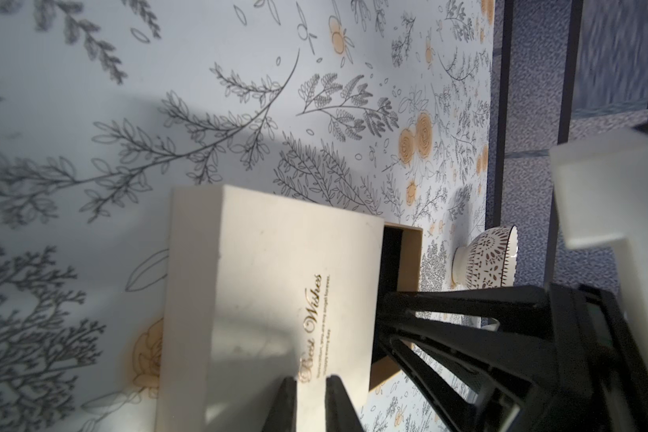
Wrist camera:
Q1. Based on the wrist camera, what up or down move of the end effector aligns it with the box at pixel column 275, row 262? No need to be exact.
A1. Up 4 centimeters

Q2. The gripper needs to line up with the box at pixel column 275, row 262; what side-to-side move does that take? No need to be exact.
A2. Left 1 centimeter

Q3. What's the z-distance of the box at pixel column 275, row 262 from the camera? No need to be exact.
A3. 9 centimeters

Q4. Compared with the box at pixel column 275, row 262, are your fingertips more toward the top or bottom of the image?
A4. Bottom

